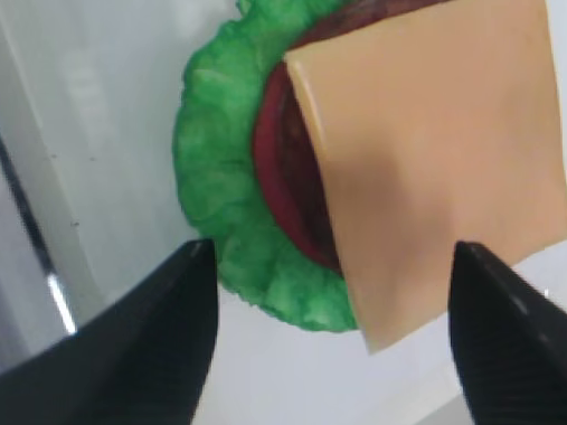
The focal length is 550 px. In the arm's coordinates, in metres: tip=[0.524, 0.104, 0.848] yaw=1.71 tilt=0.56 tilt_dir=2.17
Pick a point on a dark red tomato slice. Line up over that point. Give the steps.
Dark red tomato slice: pixel (272, 150)
Where the gripper would land: (259, 214)
Error right in the picture ≈ 0.002 m
Error up in the picture ≈ 0.019 m
Picture right, in the arm's axes = (cos(yaw), sin(yaw)) = (cos(1.71), sin(1.71)) = (-0.139, 0.990)
Picture up, in the arm's axes = (-sin(yaw), cos(yaw)) = (-0.990, -0.139)
Move = error right × picture right + error up × picture up = 0.002 × (-0.139, 0.990) + 0.019 × (-0.990, -0.139) = (-0.019, -0.001) m
Goal = tip + move = (0.524, 0.104) + (-0.019, -0.001) = (0.505, 0.103) m
Distance to move = √((-0.019)² + (-0.001)²) = 0.019 m
Already lined up (within 0.02 m)? 0.019 < 0.02, so yes
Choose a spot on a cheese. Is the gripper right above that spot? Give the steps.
Cheese: pixel (431, 150)
Where the gripper would land: (259, 214)
Error right in the picture ≈ 0.041 m
Error up in the picture ≈ 0.018 m
Picture right, in the arm's axes = (cos(yaw), sin(yaw)) = (cos(1.71), sin(1.71)) = (-0.139, 0.990)
Picture up, in the arm's axes = (-sin(yaw), cos(yaw)) = (-0.990, -0.139)
Move = error right × picture right + error up × picture up = 0.041 × (-0.139, 0.990) + 0.018 × (-0.990, -0.139) = (-0.024, 0.038) m
Goal = tip + move = (0.524, 0.104) + (-0.024, 0.038) = (0.500, 0.142) m
Distance to move = √((-0.024)² + 0.038²) = 0.045 m
Lined up (within 0.02 m)? 0.045 ≥ 0.02, so no
